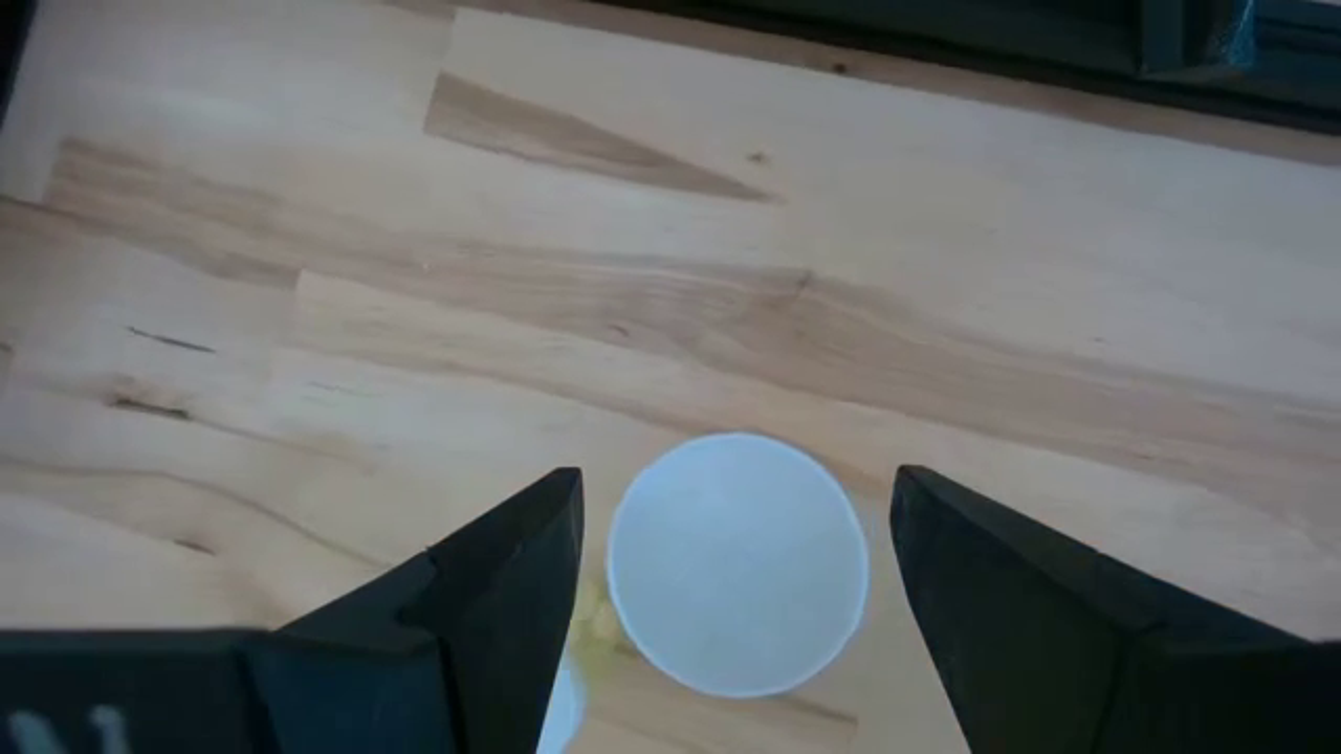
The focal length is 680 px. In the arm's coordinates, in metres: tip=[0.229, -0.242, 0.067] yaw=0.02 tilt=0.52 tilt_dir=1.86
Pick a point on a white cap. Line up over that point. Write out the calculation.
White cap: at (738, 566)
Where the gripper would land: (746, 496)
Offset right in the image ≈ -0.001 m
Offset up in the image ≈ -0.012 m
Image right, in the arm's axes = (cos(yaw), sin(yaw)) = (cos(0.02), sin(0.02)) = (1.000, 0.020)
Image up, in the arm's axes = (-sin(yaw), cos(yaw)) = (-0.020, 1.000)
Move = offset right · image right + offset up · image up = -0.001 · (1.000, 0.020) + (-0.012) · (-0.020, 1.000) = (-0.001, -0.012) m
Target = tip + move = (0.229, -0.242) + (-0.001, -0.012) = (0.228, -0.254) m
Length of the move = √((-0.001)² + (-0.012)²) = 0.012 m
Lined up already (within 0.02 m)? 0.012 < 0.02, so yes
